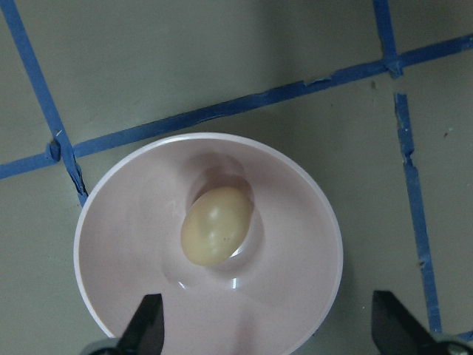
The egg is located 0.068 m from the end effector's fingertips.
